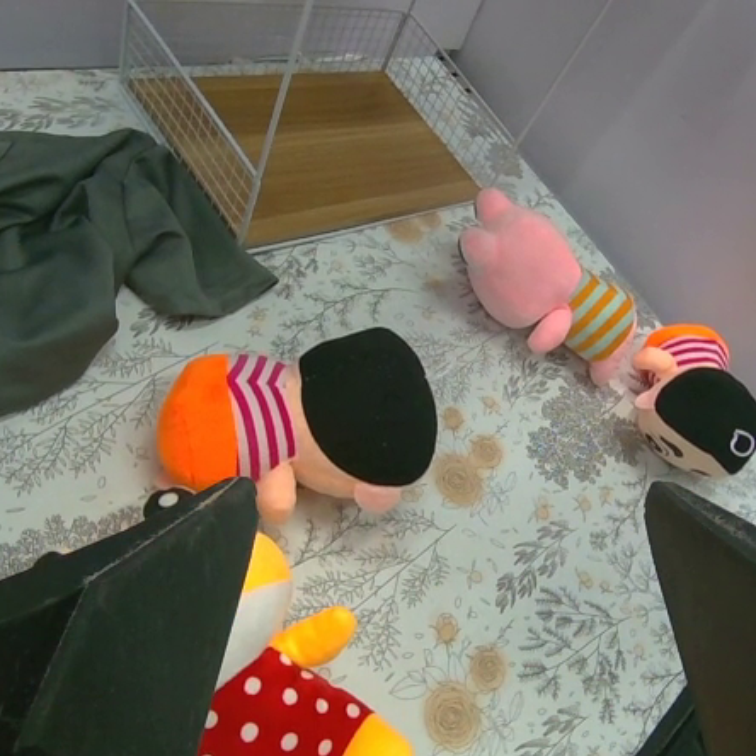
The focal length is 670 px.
Which way, right or left, must a person slide the dark grey garment at (45,222) in this image to put it in line with the gripper?
right
I'm trying to figure out the layout here. Is the pink-striped shirt at (256,375) on the left or the right of the dark grey garment at (45,222) in the photo?
right
To reach the pink-striped shirt at (256,375) in this image, which way should the dark grey garment at (45,222) go vertically?
down
Would the fingertips end up beyond the pink-striped shirt at (256,375) if the gripper moved forward exactly 0.3 m? Yes or no?
yes
